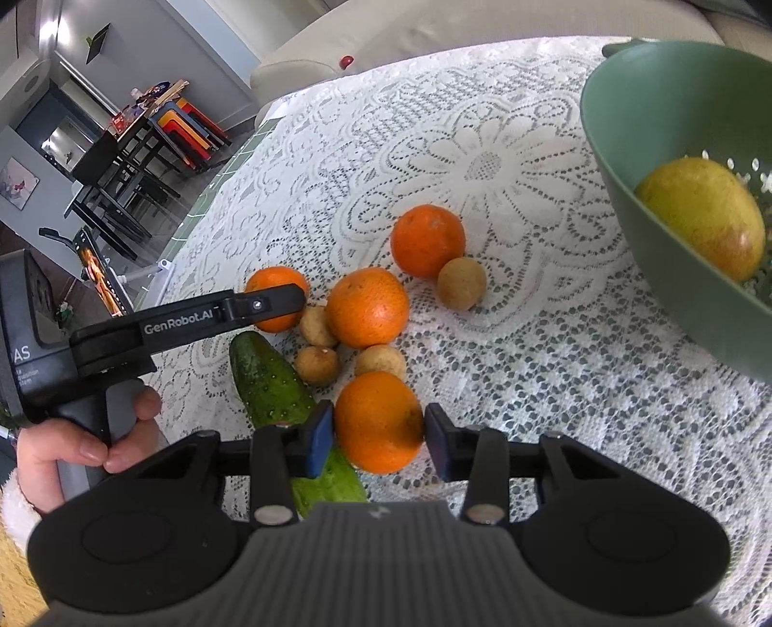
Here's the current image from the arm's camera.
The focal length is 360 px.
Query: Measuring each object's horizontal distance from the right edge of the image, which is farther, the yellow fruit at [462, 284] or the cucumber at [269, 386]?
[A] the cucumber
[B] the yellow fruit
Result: [A] the cucumber
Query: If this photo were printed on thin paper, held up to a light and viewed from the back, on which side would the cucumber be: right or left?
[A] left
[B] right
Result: [B] right
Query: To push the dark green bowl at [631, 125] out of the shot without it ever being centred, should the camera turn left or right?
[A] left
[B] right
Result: [A] left
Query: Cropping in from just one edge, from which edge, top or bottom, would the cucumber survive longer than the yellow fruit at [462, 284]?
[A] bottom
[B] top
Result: [B] top
